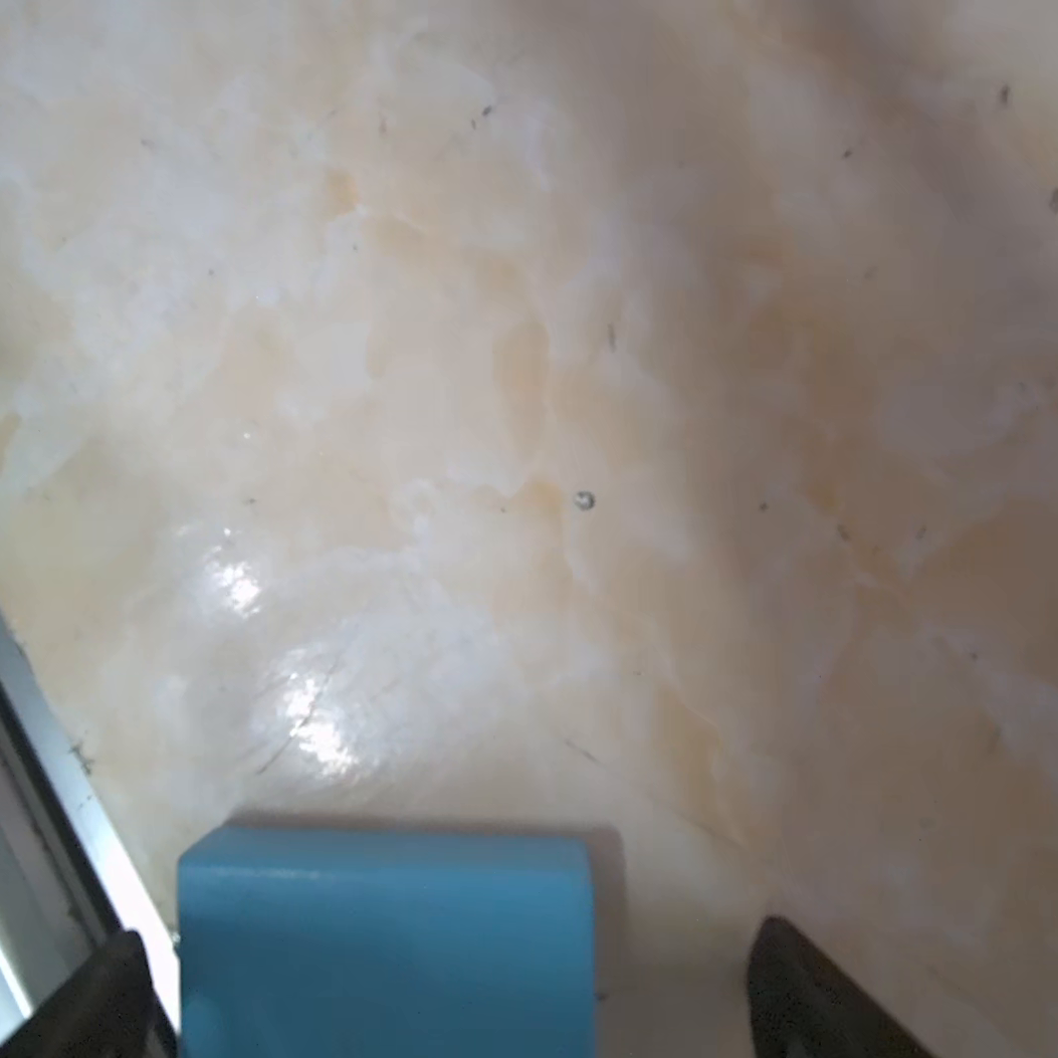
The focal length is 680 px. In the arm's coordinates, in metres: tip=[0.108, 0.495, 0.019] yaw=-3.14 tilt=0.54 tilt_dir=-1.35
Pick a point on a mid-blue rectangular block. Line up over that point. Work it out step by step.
Mid-blue rectangular block: pixel (387, 960)
Going straight down, the gripper lands at: (437, 977)
Gap right in the picture ≈ -0.007 m
Gap up in the picture ≈ 0.004 m
Picture right, in the arm's axes = (cos(yaw), sin(yaw)) = (cos(-3.14), sin(-3.14)) = (-1.000, -0.002)
Picture up, in the arm's axes = (-sin(yaw), cos(yaw)) = (0.002, -1.000)
Move = gap right × picture right + gap up × picture up = -0.007 × (-1.000, -0.002) + 0.004 × (0.002, -1.000) = (0.007, -0.004) m
Target = tip + move = (0.108, 0.495) + (0.007, -0.004) = (0.115, 0.491) m
Length of the move = √(0.007² + (-0.004)²) = 0.008 m
Lined up already (within 0.02 m)? 0.008 < 0.02, so yes
